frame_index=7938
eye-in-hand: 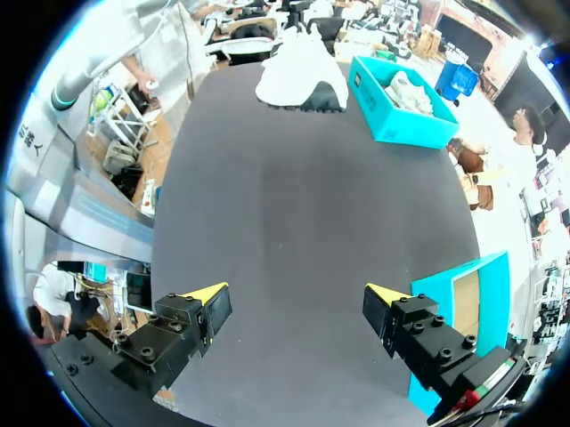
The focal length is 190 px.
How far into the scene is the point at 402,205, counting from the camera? Approximately 17.1 in.
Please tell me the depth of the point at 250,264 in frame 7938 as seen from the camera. Approximately 15.1 in.
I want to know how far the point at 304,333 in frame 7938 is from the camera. Approximately 13.3 in.
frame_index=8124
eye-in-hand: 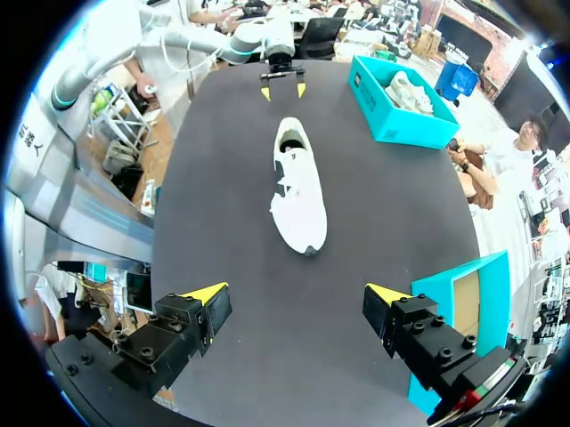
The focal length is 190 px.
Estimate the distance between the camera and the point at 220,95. Approximately 22.6 in.
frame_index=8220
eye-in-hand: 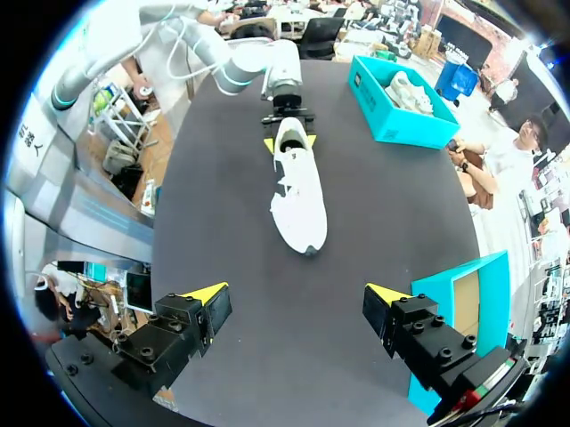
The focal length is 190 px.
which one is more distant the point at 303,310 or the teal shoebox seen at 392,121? The teal shoebox seen at 392,121.
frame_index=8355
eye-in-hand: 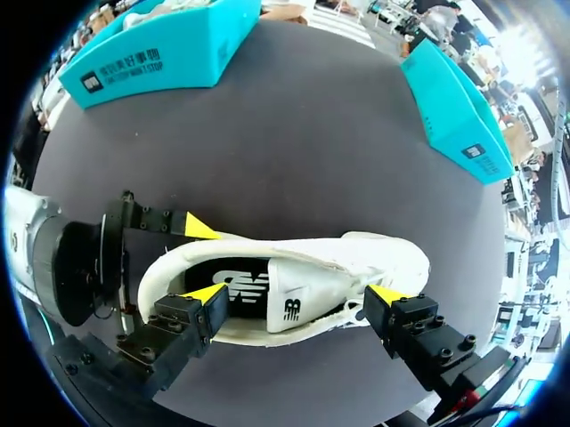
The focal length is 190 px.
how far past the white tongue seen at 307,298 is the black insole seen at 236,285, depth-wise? Approximately 1.3 in.
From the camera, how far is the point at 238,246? Approximately 4.4 in.
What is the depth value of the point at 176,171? Approximately 7.3 in.
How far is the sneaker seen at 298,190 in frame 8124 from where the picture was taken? Approximately 14.0 in.
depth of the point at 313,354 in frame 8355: Approximately 7.6 in.
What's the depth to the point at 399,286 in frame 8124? Approximately 14.5 in.
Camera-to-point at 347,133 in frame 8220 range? Approximately 19.9 in.
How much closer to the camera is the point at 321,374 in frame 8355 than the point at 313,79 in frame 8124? 16.4 in.
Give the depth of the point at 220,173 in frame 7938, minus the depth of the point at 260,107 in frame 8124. -3.3 in.
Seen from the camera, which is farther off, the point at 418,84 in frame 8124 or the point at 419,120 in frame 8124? The point at 418,84 in frame 8124.
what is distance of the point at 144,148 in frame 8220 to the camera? Approximately 56.3 in.
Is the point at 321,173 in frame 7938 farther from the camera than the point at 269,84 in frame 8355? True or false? True.
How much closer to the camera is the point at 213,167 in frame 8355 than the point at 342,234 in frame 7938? 8.3 in.
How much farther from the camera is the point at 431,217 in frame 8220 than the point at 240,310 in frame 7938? 2.9 in.
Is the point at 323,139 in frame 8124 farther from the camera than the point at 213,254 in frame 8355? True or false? True.
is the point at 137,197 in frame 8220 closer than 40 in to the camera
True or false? False.
